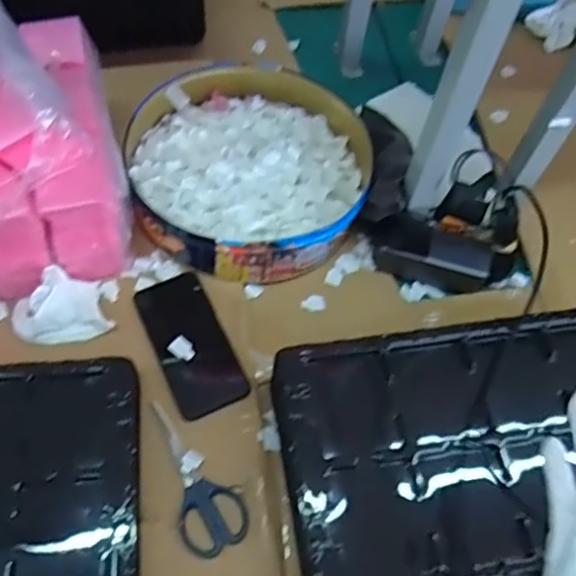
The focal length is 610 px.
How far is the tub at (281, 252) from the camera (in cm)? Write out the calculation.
Opposite edges: (124, 164), (373, 164)
True size ≈ 31.4 cm
Size in the image = 373 − 124 = 249 px
Depth = focal length × true size ÷ size in the image = 610 × 31.4 ÷ 249 = 76.9 cm
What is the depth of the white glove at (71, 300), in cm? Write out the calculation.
Opposite edges: (11, 322), (115, 322)
True size ≈ 11.7 cm
Size in the image = 115 − 11 = 104 px
Depth = focal length × true size ÷ size in the image = 610 × 11.7 ÷ 104 = 68.6 cm
